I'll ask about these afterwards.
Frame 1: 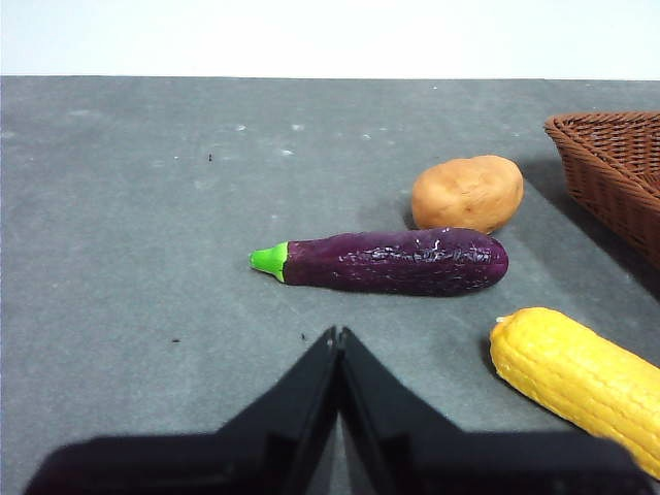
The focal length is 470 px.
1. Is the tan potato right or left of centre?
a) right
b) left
a
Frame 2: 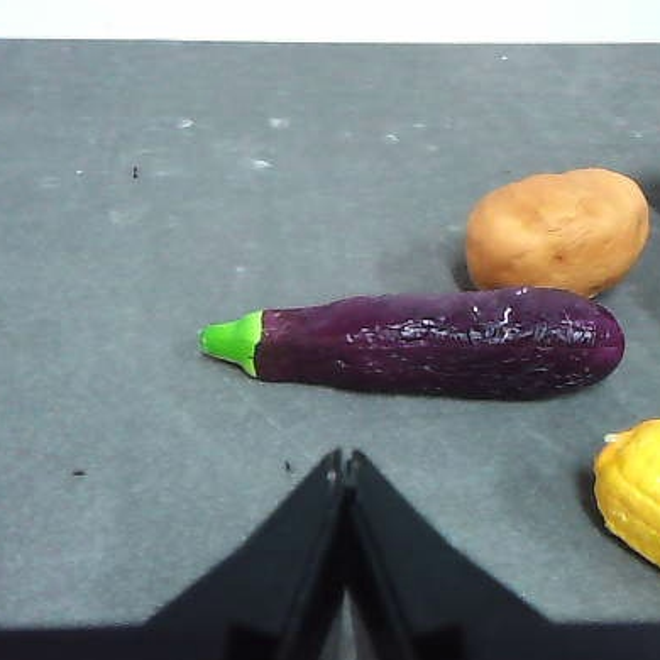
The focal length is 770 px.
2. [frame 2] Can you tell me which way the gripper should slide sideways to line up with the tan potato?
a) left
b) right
b
